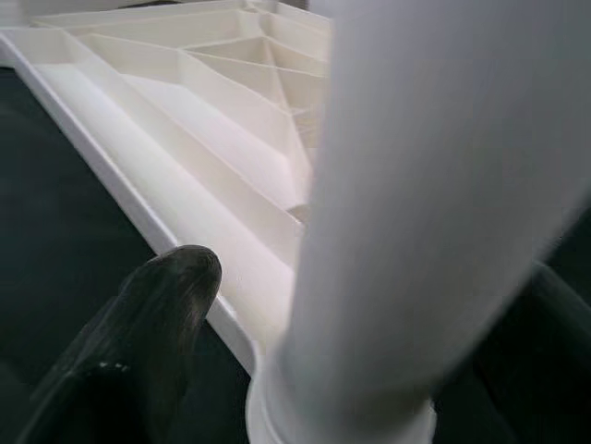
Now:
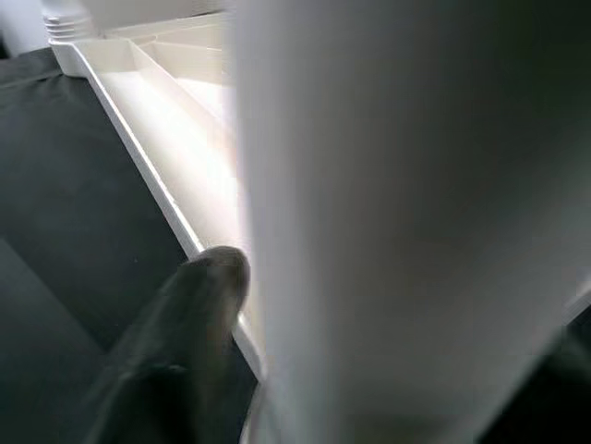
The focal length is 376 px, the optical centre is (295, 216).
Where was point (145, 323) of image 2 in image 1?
on the gripper
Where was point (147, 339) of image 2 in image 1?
on the gripper
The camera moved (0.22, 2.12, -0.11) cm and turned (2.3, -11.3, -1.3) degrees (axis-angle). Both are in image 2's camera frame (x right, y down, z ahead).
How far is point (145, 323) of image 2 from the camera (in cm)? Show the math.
In image 1: it moves with the camera, so can't triangulate
Depth ≈ 6.4 cm
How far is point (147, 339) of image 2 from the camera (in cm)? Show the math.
In image 1: it moves with the camera, so can't triangulate
Depth ≈ 6.0 cm
